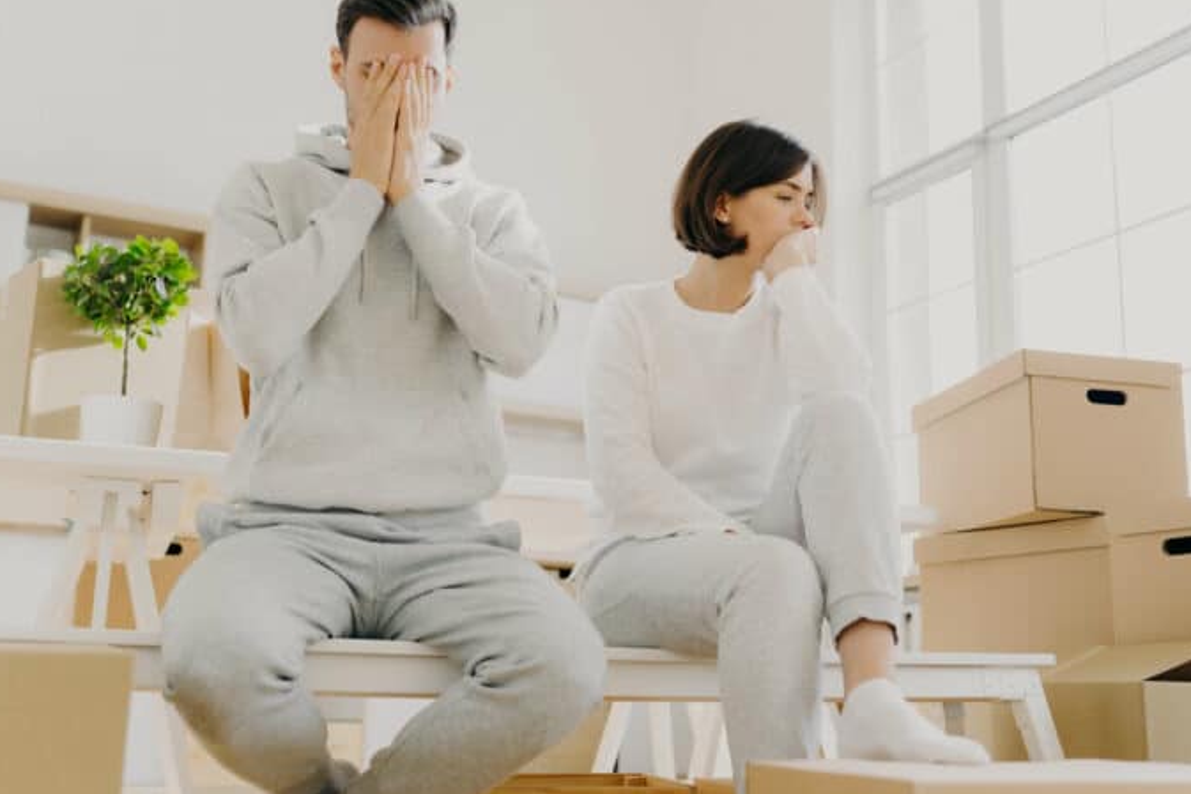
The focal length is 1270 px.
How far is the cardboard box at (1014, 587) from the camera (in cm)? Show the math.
Opposite edges: (919, 587), (1111, 587)
Actual size ≈ 29.3 cm
Apparent size = 1111 - 919 = 192 px
Distance = focal length * actual size / apparent size = 1270 * 29.3 / 192 = 193.8 cm
